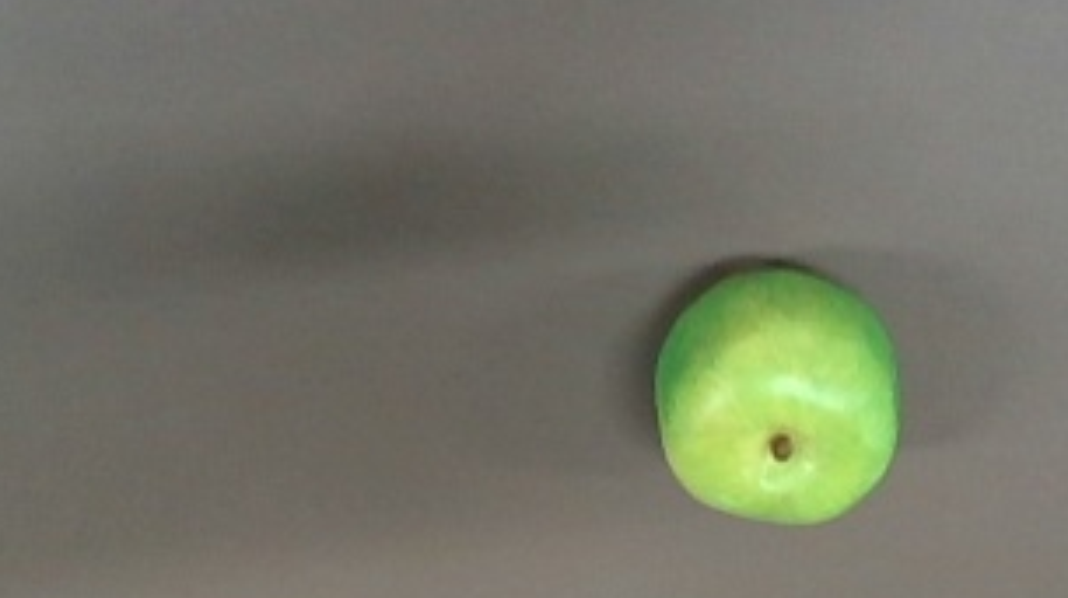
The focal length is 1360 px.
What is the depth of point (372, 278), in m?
0.479
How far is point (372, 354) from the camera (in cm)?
49.3
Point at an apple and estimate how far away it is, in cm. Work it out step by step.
Pixel: (775, 372)
Edges: (777, 267), (777, 519)
Size in pixels = 519 - 267 = 252 px
Actual size: about 8.3 cm
Distance from the camera = focal length * actual size / size in pixels = 1360 * 8.3 / 252 = 44.8 cm
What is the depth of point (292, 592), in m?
0.546
